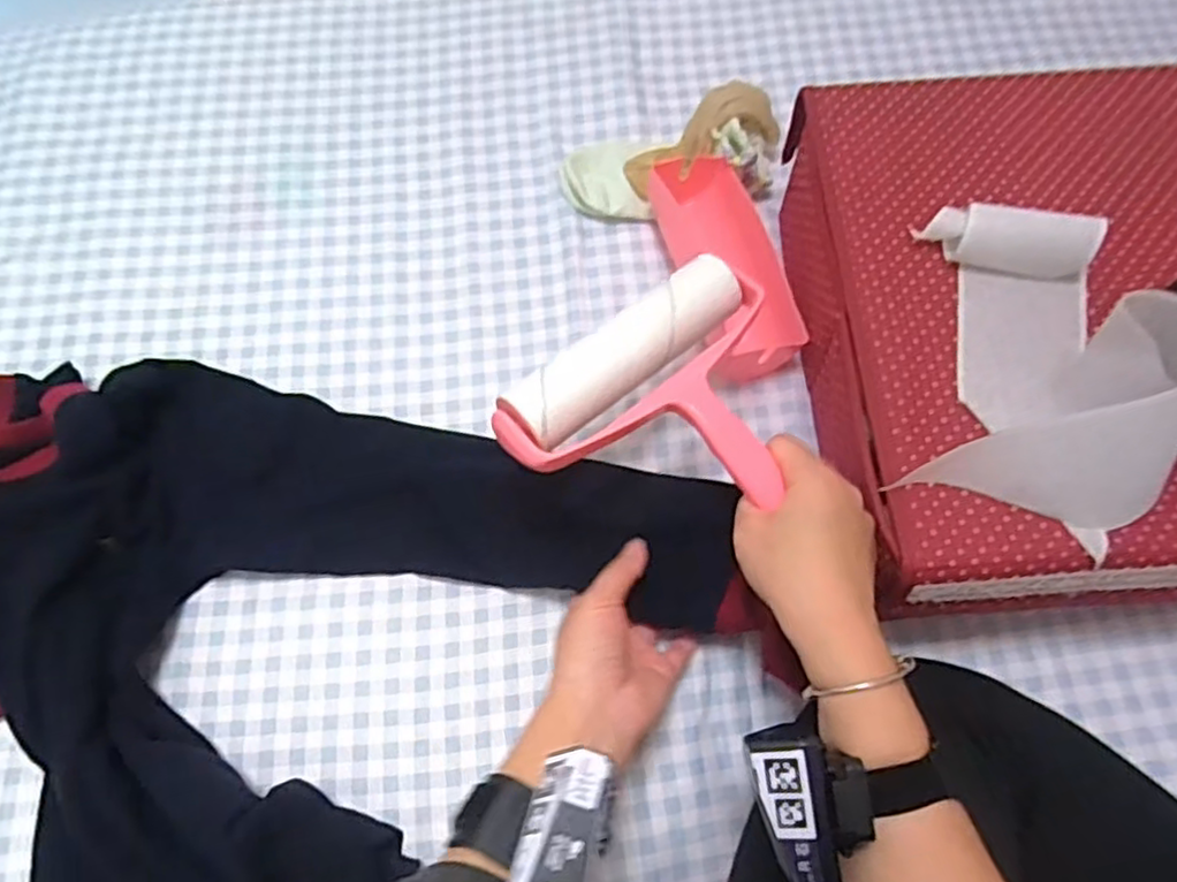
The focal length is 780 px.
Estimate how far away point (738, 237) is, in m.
0.554
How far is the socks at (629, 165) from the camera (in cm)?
61.1
